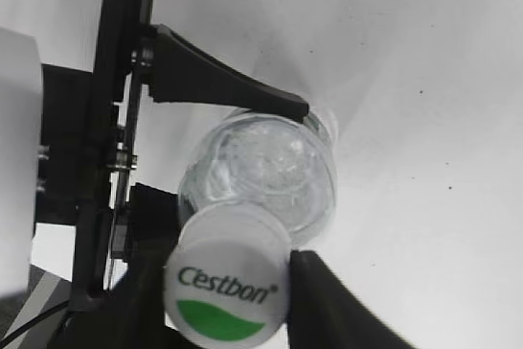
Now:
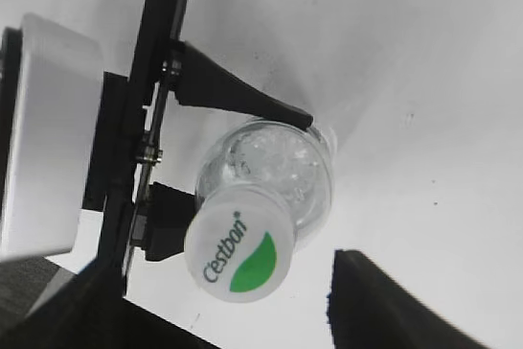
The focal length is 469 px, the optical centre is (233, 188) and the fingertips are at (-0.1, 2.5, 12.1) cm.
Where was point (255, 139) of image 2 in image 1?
[246, 132]
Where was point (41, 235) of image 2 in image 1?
out of view
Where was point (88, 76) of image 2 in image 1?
[21, 86]
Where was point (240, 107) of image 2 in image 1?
[226, 100]
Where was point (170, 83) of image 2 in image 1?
[143, 76]
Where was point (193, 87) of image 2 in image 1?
[168, 80]
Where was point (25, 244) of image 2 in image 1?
out of view
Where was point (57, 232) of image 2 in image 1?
[6, 275]
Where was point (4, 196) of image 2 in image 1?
out of view
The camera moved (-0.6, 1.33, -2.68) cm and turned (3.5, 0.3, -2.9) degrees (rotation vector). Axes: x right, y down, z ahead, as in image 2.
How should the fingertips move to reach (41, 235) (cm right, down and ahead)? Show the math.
In image 1: out of view, so can't triangulate
Depth by eye ≈ 14.6 cm
Right of the camera = (x - centre x) · depth / focal length = (41 - 233) · 14.6 / 469 = -6.0 cm
Down from the camera = (y - centre y) · depth / focal length = (235 - 188) · 14.6 / 469 = 1.5 cm
From the fingertips = (right, down, depth) - fingertips = (-6.0, 1.5, 14.6) - (-0.1, 2.5, 12.1) = (-5.9, -1.0, 2.5) cm
Would closing now pinch that exact spot? no
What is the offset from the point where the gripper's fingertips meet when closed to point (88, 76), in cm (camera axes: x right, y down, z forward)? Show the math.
In image 1: (21, 86)
Lens distortion: small
Corrected for the turn = (21, 86) rotated by (-3.5, -0.3, 2.9) degrees = (25, 105)
Shift in x = 25 - 88 = -63 px
Pixels from centre = 25 - 233 = -208 px
Depth = (focal length · move right - pixels from centre · move ahead) / shift = (469 · (-0.6) - (-208) · (-2.68)) / (-63) = (-281.4 - 557.44) / (-63) = -838.84 / (-63) = 13.3 cm
Right of the camera = (x - centre x) · depth / focal length = (88 - 233) · 13.3 / 469 = -4.1 cm
Down from the camera = (y - centre y) · depth / focal length = (76 - 188) · 13.3 / 469 = -3.2 cm
From the fingertips = (right, down, depth) - fingertips = (-4.1, -3.2, 13.3) - (-0.1, 2.5, 12.1) = (-4.0, -5.7, 1.2) cm
Would closing now pinch that exact spot? no
